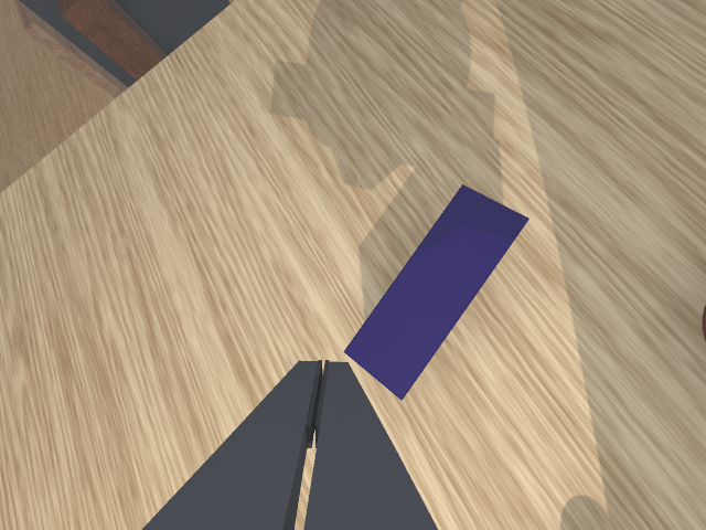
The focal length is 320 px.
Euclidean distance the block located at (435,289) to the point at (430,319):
1.4 cm.
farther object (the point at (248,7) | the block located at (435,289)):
The point at (248,7).
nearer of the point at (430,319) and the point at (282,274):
The point at (430,319).
